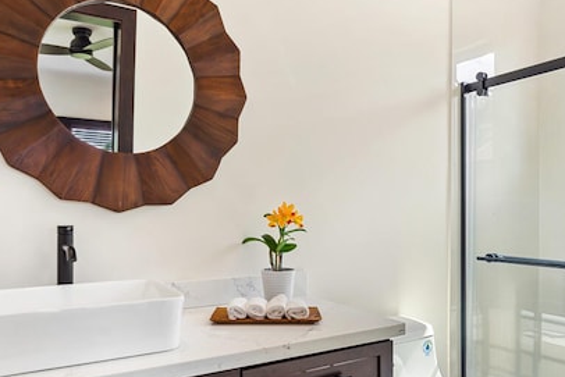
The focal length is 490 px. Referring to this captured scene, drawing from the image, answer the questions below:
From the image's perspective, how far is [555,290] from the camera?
2.38m

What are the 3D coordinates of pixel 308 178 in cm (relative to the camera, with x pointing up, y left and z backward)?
(4, -11, -200)

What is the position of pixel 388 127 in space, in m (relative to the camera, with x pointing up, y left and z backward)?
(0.28, -0.49, -2.25)

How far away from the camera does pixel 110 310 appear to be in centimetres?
112

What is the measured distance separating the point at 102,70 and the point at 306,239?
3.22ft

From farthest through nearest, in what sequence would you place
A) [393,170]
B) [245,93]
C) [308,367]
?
[393,170] → [245,93] → [308,367]

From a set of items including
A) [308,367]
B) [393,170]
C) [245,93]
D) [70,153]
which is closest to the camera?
[308,367]

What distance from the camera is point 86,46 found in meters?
1.60

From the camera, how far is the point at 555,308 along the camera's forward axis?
238 cm

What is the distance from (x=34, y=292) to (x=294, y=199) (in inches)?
38.4

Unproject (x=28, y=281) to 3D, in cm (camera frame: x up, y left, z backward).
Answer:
(-28, 76, -149)

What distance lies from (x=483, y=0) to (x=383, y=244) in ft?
4.81

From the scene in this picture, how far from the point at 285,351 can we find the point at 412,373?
1.00m

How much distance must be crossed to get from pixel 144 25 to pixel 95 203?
62cm

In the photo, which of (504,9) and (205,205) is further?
(504,9)

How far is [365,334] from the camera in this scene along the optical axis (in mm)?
1394

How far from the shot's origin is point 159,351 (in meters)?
1.18

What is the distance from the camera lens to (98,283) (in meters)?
1.50

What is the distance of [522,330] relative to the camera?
97.2 inches

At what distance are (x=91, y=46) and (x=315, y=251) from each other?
111cm

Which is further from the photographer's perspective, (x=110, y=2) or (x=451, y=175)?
(x=451, y=175)

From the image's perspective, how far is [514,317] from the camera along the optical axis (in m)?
2.48

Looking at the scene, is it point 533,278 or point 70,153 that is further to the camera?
point 533,278
